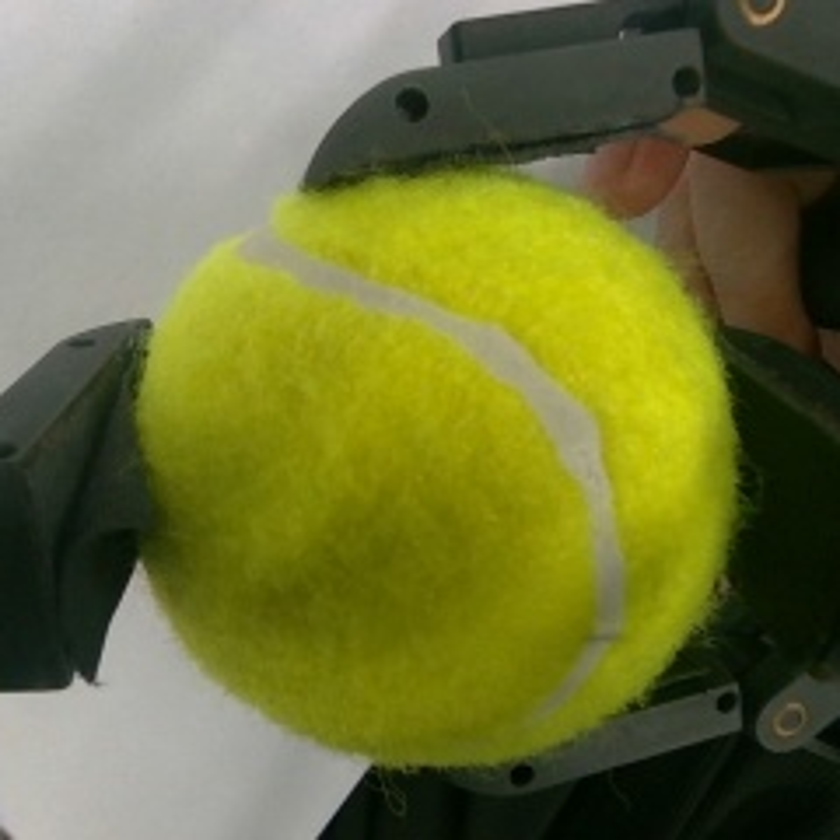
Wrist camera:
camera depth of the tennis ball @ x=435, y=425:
2.9 inches
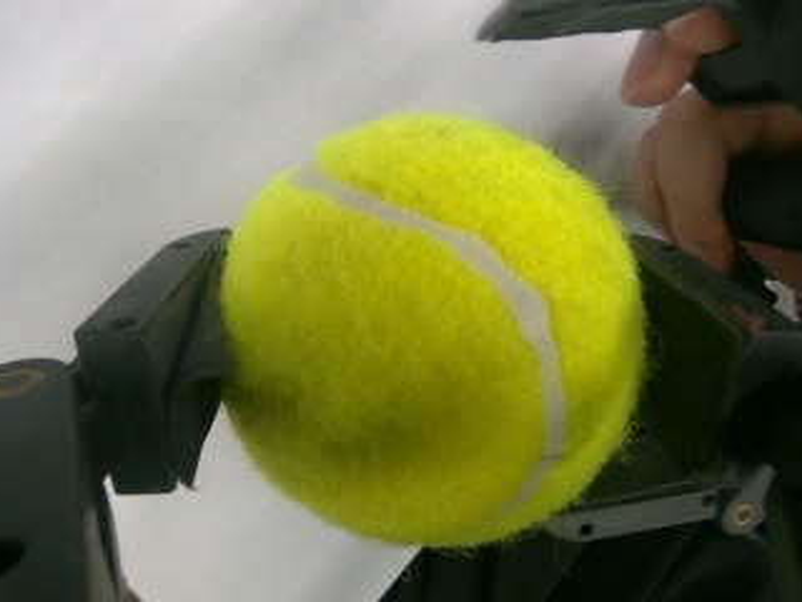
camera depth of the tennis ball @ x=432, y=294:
2.9 inches
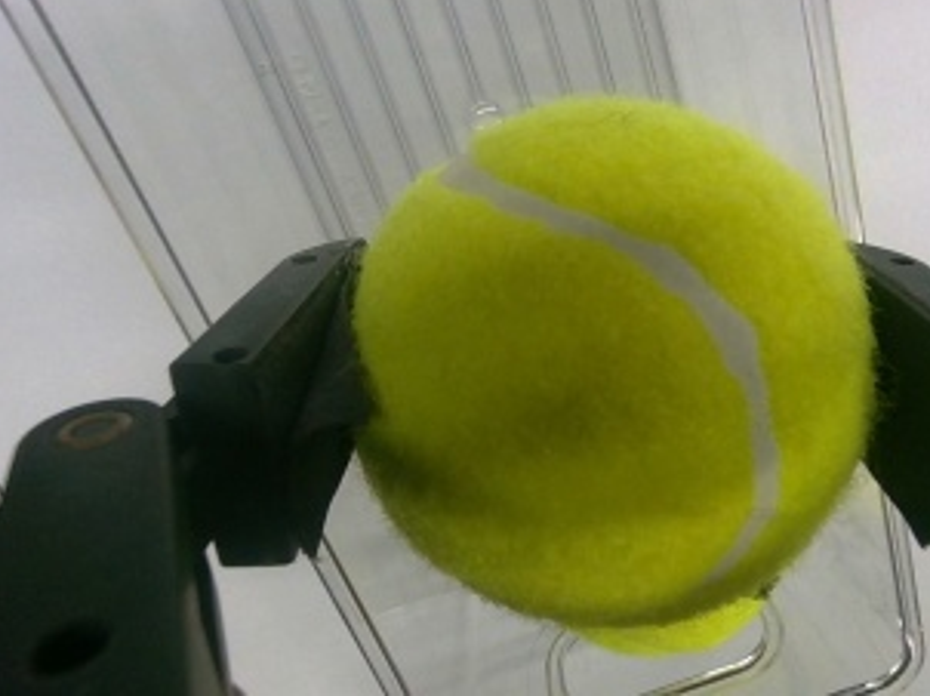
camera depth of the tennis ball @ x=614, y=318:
2.9 inches
